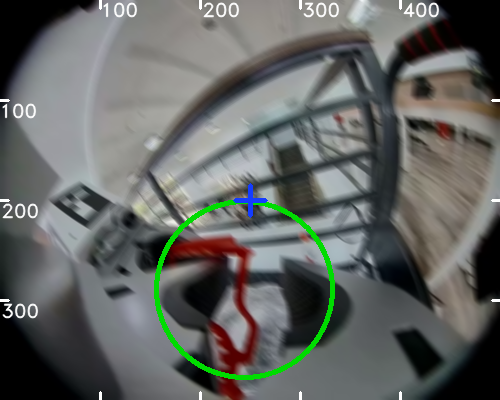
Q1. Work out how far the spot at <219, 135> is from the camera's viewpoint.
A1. ~616.7 cm

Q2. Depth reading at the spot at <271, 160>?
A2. ~507.9 cm

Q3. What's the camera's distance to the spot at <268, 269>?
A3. ~59.6 cm

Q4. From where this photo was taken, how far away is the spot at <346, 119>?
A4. ~74.5 cm

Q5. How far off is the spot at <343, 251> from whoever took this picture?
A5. ~51.9 cm

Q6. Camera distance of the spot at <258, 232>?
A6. ~103.0 cm

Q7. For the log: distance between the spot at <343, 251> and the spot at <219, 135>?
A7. ~736.8 cm

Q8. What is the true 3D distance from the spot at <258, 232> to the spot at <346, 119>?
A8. ~128.4 cm

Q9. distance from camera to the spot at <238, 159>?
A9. ~670.9 cm

